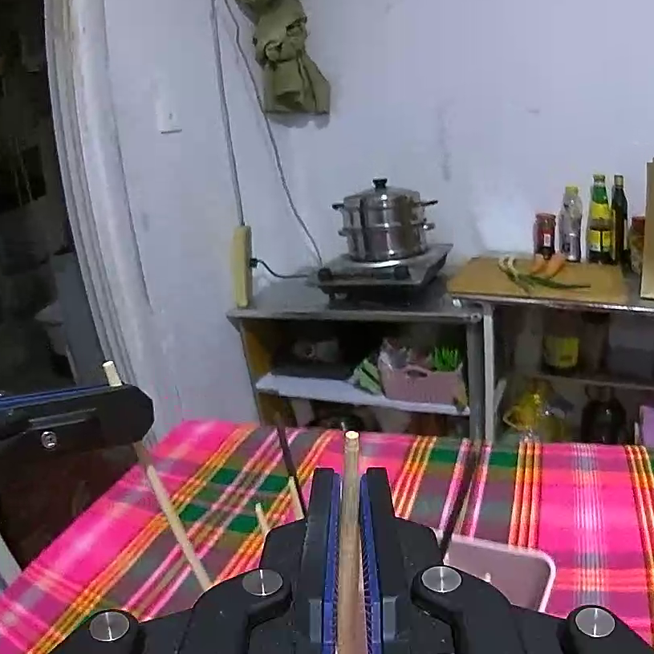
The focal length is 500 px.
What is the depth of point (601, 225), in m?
1.266
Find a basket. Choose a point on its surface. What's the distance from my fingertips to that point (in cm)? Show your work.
Where the fingertips would meet: pixel (348, 496), depth ≈ 12.9 cm
Basket: pixel (412, 383), depth ≈ 129.5 cm
Forward = object depth - fingertip depth = 129.5 - 12.9 = 116.6 cm
Right of the fingertips ≈ 17.7 cm
Down from the fingertips ≈ 2.7 cm
Total distance = √(forward² + right² + down²) = √(116.6² + 17.7² + 2.7²) = 118.0 cm
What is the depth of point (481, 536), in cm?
46.9
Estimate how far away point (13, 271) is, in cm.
251.2
